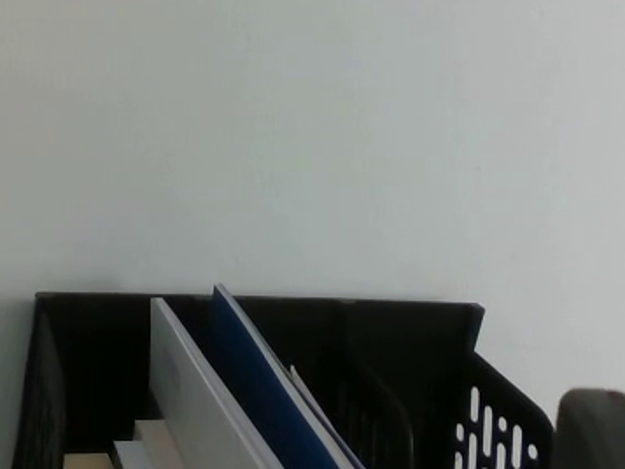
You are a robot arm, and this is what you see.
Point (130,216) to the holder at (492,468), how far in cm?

Best guess: 24 centimeters.

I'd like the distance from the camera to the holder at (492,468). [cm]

Estimated at 59 centimeters.

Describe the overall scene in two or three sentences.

A black plastic organizer stands in front of a plain, pale wall. Several thin items that look like books or folders, including a white one and a dark blue one, lean inside it. A dark rounded shape shows at the lower right edge of the view.

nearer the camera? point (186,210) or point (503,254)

Point (186,210), I think.

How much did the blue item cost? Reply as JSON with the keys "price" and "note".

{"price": null, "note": "The price can't be told from the photo."}

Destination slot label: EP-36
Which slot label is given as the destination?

The destination slot label is EP-36.

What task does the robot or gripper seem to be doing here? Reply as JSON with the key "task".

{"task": "possibly placing or removing books or folders in a desktop organizer"}

